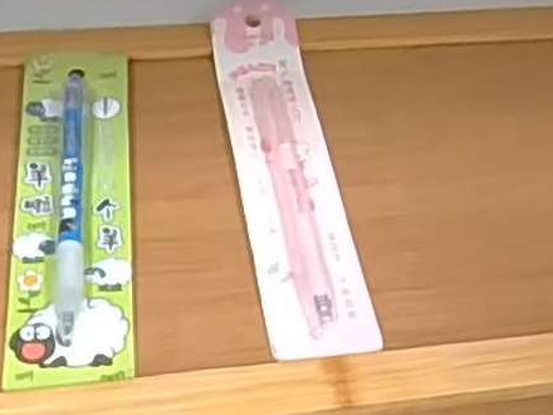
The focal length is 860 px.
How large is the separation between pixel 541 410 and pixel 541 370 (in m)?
0.328

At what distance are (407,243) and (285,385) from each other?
0.295 ft

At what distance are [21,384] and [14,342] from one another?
0.019m

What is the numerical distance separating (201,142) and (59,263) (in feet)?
0.315

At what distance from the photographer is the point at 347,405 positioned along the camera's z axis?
1.049 feet

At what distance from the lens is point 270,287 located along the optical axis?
357 mm

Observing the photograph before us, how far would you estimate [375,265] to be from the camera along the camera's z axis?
1.201 feet

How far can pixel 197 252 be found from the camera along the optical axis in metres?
0.365

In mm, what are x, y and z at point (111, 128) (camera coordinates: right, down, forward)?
(-77, -36, 402)

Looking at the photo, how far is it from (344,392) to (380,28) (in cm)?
23.5

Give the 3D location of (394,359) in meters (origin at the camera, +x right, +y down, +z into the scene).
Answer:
(0.046, 0.059, 0.334)

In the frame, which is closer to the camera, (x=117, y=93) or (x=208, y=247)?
(x=208, y=247)

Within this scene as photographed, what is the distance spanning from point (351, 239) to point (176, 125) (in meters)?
0.102

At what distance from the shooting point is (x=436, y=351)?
0.339 m

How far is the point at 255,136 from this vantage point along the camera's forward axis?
0.411 meters

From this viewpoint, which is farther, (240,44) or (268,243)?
(240,44)

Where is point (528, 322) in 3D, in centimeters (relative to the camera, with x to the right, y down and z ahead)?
(10.3, 4.7, 35.2)

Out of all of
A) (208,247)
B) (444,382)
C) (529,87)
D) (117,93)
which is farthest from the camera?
(529,87)

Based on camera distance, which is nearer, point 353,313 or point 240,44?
point 353,313

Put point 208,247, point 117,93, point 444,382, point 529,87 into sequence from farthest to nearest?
point 529,87, point 117,93, point 208,247, point 444,382

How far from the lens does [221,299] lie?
0.350m

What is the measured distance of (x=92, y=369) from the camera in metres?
0.323

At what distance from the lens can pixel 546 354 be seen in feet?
1.126
